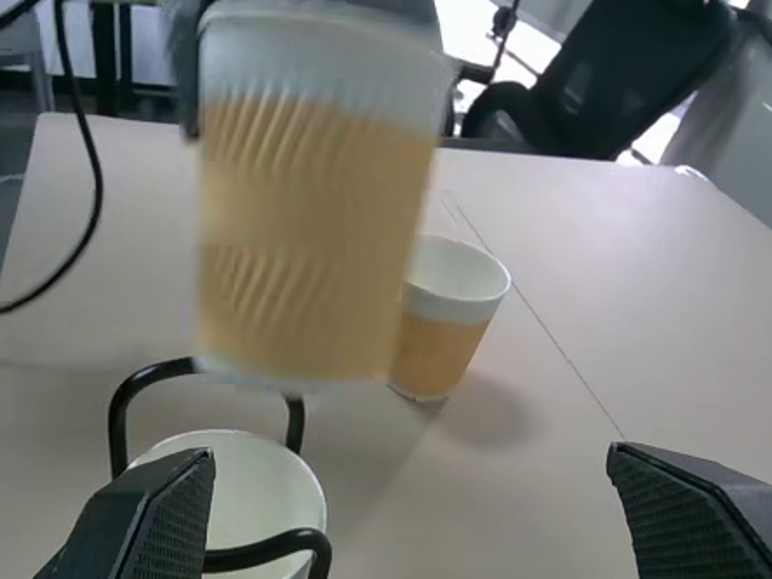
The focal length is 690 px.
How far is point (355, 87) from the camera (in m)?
0.154
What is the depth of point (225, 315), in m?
0.179
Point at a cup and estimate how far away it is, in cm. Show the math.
Pixel: (456, 275)
Endpoints: (422, 400), (470, 246)
Apparent size = sqrt((470 - 422)^2 + (400 - 246)^2) = 161 px
Real size: about 10.1 cm
Depth = focal length * real size / apparent size = 690 * 10.1 / 161 = 43.3 cm
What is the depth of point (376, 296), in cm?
18.0
